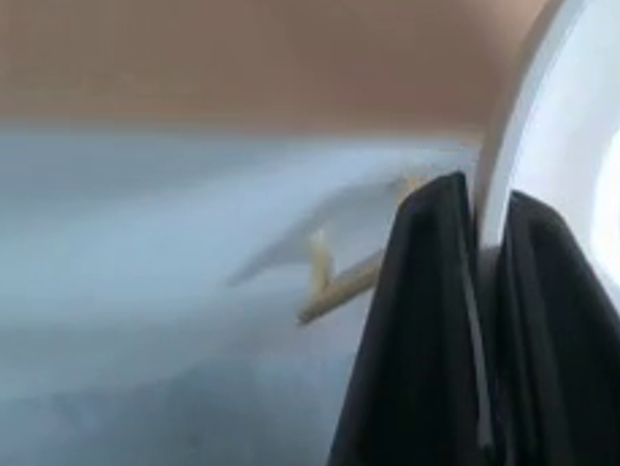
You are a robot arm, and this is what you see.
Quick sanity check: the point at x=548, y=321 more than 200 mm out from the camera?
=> no
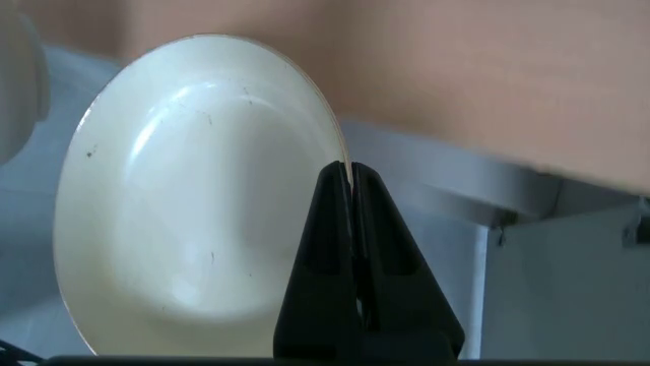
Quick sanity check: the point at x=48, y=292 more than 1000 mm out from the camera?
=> no
